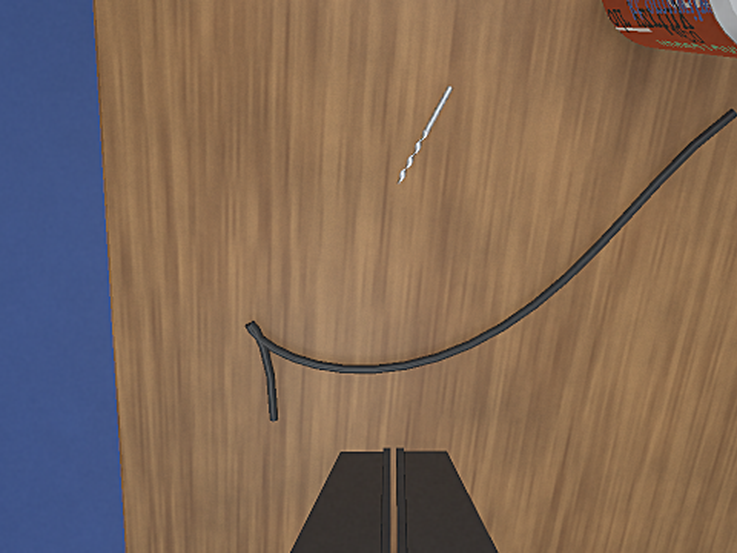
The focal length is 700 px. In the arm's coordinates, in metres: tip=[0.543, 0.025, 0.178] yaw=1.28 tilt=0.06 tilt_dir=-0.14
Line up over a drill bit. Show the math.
Drill bit: at (426, 131)
Going straight down, the gripper lands at: (388, 183)
Gap right in the picture ~ 0.018 m
Gap up in the picture ~ 0.027 m
Picture right, in the arm's axes = (cos(yaw), sin(yaw)) = (cos(1.28), sin(1.28)) = (0.287, 0.958)
Picture up, in the arm's axes = (-sin(yaw), cos(yaw)) = (-0.958, 0.287)
Move = gap right * picture right + gap up * picture up = 0.018 * (0.287, 0.958) + 0.027 * (-0.958, 0.287) = (-0.021, 0.025) m
New position = tip + move = (0.543, 0.025) + (-0.021, 0.025) = (0.522, 0.050) m
Length of the move = sqrt((-0.021)**2 + 0.025**2) = 0.033 m
Lined up before moving (within 0.02 m)? 0.033 >= 0.02, so no
